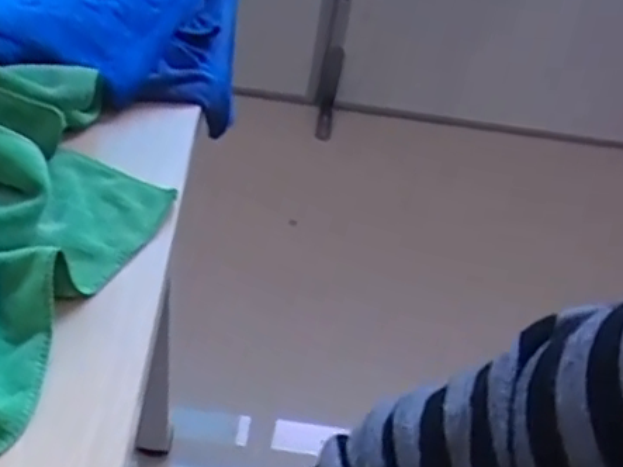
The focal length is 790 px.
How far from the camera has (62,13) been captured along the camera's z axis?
73.2 cm

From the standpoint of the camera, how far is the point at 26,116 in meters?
0.63

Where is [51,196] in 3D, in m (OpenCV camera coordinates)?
(-0.197, -0.028, 0.587)

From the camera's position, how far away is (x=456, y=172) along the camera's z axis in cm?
105.8

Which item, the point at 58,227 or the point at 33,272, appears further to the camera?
the point at 58,227

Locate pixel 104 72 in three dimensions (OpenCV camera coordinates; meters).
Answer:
(-0.182, -0.142, 0.687)

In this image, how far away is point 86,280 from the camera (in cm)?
53.5

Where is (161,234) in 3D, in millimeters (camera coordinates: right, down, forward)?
(-114, 1, 593)

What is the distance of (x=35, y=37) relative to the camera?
2.270ft

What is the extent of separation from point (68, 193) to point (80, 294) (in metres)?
0.11

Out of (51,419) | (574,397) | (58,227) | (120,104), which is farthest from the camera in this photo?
(120,104)

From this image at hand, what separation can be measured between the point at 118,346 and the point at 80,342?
25mm

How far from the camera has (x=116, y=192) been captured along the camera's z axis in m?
0.61

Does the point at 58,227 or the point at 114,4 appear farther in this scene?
the point at 114,4

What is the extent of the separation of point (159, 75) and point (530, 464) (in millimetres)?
561

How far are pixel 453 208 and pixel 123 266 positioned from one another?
701mm

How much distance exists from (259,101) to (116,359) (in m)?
1.98

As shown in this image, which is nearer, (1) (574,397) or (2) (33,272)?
(1) (574,397)

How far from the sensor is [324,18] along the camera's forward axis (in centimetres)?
270.1

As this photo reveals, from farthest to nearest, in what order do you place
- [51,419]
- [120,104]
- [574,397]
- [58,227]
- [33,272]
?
1. [120,104]
2. [58,227]
3. [33,272]
4. [51,419]
5. [574,397]

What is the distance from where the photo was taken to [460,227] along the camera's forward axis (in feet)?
3.84

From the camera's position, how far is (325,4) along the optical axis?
259.2 cm

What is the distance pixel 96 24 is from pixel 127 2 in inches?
2.03
